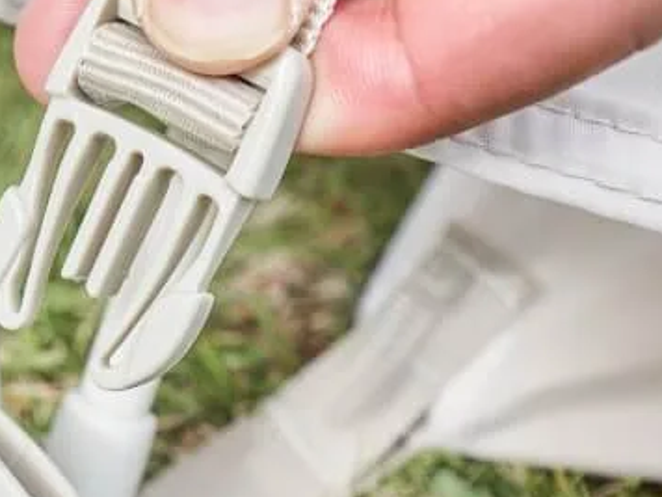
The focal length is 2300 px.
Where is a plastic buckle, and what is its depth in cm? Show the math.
Position in the image: (134, 211)
Opposite edges: (15, 330), (287, 51)
Size in the image = √((287 − 15)² + (330 − 51)²) = 390 px
True size ≈ 4.0 cm
Depth = focal length × true size / size in the image = 2300 × 4.0 / 390 = 23.6 cm
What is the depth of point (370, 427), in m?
0.31
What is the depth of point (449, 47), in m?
0.22
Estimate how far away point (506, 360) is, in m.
0.31
